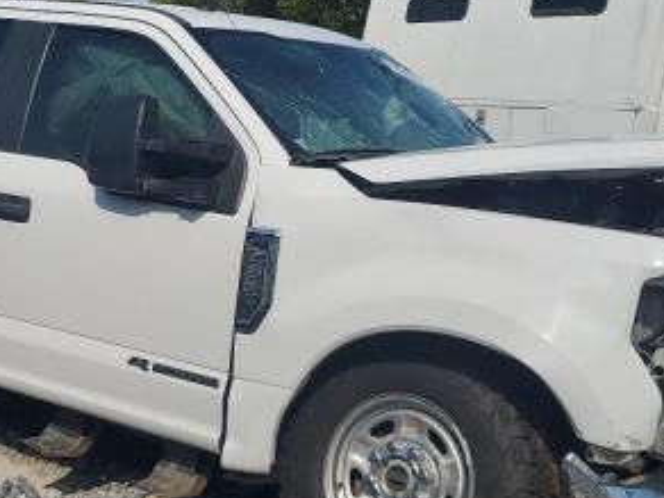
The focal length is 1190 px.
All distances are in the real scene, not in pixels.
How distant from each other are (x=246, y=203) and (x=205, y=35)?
0.84 meters

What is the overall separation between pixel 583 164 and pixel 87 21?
2.09 meters

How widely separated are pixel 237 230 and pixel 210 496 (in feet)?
4.70

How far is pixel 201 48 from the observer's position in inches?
173

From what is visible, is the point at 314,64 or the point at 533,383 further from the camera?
the point at 314,64

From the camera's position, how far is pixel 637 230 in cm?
418

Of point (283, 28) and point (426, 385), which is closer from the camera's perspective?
point (426, 385)

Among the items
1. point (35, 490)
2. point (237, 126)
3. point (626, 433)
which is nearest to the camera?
point (626, 433)

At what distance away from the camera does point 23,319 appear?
4562 millimetres

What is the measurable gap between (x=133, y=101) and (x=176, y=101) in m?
0.41

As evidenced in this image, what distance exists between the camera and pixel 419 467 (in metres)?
3.75

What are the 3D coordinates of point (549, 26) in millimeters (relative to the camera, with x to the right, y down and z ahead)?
(1905, -1971, 10888)

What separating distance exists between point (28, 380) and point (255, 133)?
1.38m

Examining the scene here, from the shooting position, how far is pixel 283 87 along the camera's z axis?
4.52 meters

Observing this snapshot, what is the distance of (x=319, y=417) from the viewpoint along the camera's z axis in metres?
3.89

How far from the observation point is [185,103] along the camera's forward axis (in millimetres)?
4372

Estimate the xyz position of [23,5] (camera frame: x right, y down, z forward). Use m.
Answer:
(-1.30, -1.03, 4.97)

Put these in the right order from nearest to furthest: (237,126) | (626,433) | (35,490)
(626,433) → (237,126) → (35,490)

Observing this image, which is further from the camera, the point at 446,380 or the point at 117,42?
the point at 117,42

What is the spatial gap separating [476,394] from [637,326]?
0.51 meters

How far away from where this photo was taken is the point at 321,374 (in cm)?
398

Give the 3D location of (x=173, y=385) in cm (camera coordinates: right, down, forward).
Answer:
(-56, 48, 419)

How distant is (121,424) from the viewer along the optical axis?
14.4ft
